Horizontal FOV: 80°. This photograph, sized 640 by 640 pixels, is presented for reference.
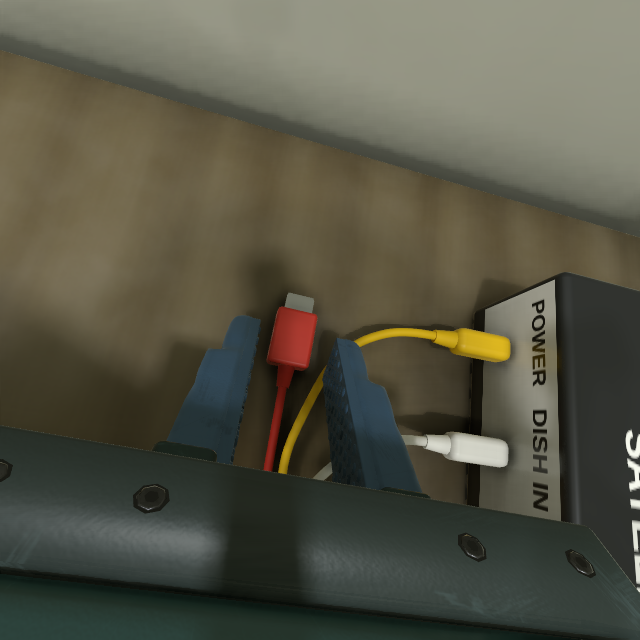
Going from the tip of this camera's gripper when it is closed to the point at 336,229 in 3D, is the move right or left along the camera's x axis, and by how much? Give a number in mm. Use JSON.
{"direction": "right", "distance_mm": 20}

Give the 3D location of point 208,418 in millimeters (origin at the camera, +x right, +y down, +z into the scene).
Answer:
(-26, 23, 88)

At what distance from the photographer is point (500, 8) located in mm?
156

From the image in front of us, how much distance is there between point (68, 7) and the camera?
7.24 inches

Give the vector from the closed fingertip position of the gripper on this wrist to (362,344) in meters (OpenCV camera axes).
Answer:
(0.030, -0.001, 0.021)

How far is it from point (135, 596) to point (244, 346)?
0.274 ft

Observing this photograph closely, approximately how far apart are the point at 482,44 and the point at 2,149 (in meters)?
0.234

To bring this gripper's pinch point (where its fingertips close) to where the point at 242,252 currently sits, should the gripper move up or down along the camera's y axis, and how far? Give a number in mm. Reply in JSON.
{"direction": "up", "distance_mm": 47}

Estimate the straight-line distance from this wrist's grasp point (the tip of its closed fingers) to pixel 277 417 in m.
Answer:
0.041

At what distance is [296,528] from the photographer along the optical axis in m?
0.055

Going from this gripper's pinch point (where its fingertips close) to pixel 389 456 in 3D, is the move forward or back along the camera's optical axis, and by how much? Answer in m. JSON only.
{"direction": "back", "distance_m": 0.058}

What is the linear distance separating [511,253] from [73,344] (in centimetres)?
24.7

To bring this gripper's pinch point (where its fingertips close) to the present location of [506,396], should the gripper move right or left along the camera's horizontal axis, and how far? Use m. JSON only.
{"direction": "right", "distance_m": 0.098}

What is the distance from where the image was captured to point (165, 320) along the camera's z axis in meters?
0.182

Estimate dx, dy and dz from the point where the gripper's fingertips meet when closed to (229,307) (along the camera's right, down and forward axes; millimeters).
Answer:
(-35, -18, 38)

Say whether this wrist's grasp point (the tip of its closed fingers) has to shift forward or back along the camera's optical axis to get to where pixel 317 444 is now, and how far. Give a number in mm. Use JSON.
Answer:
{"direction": "forward", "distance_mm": 31}

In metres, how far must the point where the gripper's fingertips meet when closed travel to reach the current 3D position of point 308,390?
0.044

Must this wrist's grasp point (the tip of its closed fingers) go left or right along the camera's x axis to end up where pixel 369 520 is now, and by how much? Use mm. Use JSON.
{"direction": "right", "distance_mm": 19}

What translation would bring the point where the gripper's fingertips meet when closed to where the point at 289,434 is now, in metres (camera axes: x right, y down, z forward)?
(-0.003, 0.039, 0.017)

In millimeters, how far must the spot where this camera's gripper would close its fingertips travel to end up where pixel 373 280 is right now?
80
